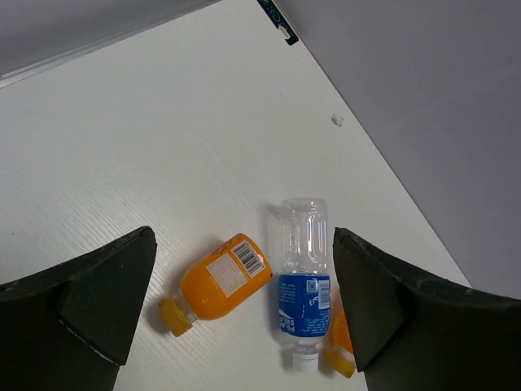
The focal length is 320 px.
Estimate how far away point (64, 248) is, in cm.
30.6
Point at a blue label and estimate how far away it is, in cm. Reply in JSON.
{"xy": [304, 303], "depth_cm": 37.1}
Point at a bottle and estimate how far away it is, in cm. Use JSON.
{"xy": [226, 276], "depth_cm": 31.9}
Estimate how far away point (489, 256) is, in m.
0.61
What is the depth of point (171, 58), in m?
0.42
